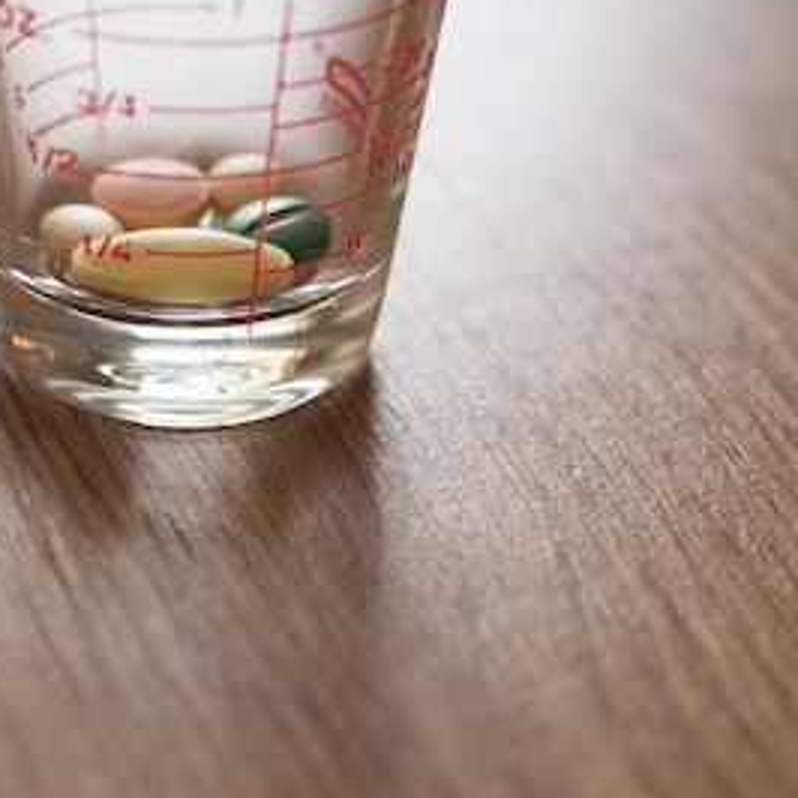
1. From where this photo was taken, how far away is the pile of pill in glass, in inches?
11.6
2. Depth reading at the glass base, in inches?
11.5
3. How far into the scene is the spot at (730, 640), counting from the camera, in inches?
10.7
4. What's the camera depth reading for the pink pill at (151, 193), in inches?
11.6
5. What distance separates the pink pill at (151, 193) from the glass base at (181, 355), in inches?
0.6
